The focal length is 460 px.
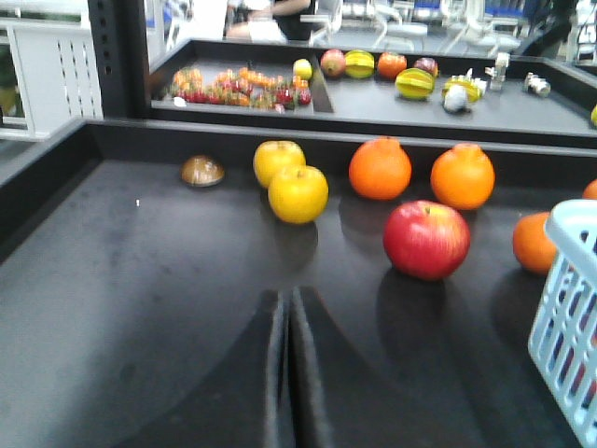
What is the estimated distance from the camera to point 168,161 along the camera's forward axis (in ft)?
2.65

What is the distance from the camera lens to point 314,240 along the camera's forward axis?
620 millimetres

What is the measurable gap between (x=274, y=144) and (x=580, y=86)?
43.61 inches

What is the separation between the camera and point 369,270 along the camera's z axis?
1.862 ft

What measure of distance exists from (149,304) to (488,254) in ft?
1.43

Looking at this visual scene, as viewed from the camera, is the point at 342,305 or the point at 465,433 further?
the point at 342,305

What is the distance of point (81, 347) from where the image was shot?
418 millimetres

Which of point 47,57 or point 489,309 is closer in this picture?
point 489,309

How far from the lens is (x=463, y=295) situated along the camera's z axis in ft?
1.74

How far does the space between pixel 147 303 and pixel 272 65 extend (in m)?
1.24

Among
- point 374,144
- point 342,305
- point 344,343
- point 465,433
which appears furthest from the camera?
point 374,144

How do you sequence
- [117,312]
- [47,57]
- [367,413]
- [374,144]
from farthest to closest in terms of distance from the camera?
[47,57] → [374,144] → [117,312] → [367,413]

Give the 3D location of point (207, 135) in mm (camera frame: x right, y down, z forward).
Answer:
(-143, -119, 783)

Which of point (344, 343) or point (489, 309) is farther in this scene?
point (489, 309)

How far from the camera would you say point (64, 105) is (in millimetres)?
1589

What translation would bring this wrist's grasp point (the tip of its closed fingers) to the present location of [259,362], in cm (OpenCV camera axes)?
(-0.6, -0.3, -4.0)

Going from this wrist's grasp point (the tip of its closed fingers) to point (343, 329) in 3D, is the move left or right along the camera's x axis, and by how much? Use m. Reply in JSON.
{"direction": "right", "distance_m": 0.053}

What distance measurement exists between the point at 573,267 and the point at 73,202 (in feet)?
2.00

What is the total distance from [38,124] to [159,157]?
1.07 meters

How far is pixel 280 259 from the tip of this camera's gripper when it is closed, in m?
0.46

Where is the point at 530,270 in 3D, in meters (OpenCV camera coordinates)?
(0.292, 0.079, 0.566)

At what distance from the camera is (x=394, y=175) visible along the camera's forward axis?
2.285ft

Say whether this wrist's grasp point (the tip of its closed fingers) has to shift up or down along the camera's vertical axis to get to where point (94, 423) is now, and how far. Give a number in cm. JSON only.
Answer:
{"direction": "down", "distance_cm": 13.7}

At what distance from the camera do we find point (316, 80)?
1.34m

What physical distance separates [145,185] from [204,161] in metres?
0.10

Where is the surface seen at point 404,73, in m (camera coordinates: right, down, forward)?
(0.327, -0.382, 1.330)

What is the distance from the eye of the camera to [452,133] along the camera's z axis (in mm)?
900
